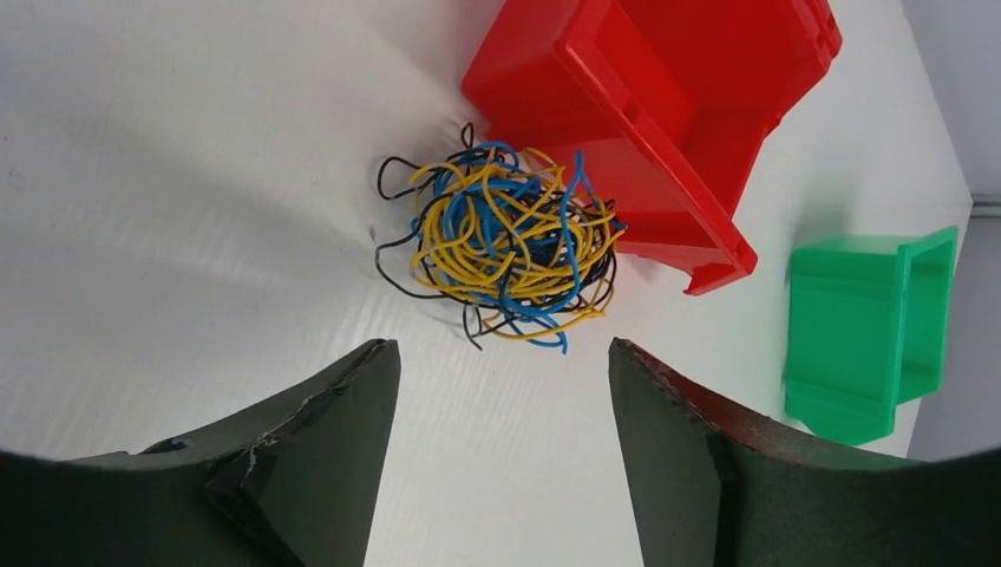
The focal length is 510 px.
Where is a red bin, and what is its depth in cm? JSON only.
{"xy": [655, 83], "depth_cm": 28.8}
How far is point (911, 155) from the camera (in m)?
0.55
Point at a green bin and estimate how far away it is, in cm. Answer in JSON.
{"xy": [870, 282], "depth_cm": 36.4}
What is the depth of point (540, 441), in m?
0.27
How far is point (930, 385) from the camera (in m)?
0.43
